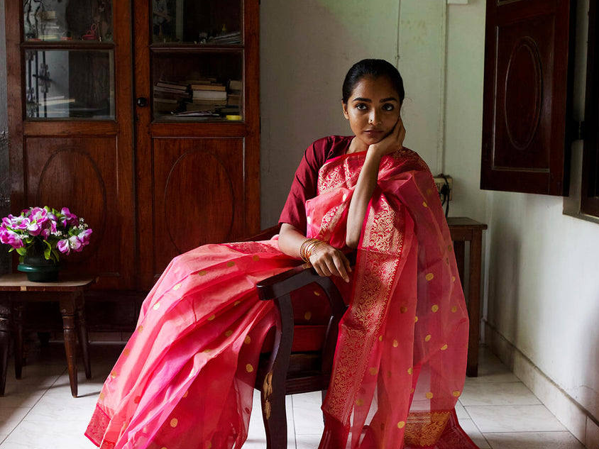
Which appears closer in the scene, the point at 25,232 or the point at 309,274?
the point at 309,274

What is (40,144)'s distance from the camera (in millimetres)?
3775

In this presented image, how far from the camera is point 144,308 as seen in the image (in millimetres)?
2578

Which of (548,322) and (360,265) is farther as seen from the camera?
(548,322)

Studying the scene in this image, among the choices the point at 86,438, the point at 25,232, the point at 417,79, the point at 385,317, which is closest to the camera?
the point at 385,317

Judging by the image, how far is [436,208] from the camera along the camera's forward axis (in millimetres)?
2482

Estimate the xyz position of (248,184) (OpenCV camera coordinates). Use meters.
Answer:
(-0.24, -0.19, 3.75)

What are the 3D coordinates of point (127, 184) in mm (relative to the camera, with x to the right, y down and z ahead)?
(-831, -191, 3767)

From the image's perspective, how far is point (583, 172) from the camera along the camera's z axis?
9.61ft

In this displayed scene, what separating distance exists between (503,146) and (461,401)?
1.12m

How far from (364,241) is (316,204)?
9.5 inches

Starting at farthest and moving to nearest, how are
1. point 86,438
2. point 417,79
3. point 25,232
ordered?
1. point 417,79
2. point 25,232
3. point 86,438

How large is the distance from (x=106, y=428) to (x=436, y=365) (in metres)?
1.07

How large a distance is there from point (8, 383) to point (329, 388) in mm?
1925

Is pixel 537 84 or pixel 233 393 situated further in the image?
pixel 537 84

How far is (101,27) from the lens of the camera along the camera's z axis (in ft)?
12.4

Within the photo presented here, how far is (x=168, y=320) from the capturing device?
236 centimetres

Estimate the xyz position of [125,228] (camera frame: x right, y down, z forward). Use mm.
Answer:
(-847, 18, 3786)

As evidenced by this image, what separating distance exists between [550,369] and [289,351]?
1.47 meters

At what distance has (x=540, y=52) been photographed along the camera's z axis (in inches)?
122

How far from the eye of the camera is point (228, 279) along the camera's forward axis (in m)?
2.41

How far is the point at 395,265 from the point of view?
2276 millimetres

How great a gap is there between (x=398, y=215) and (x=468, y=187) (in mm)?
2131
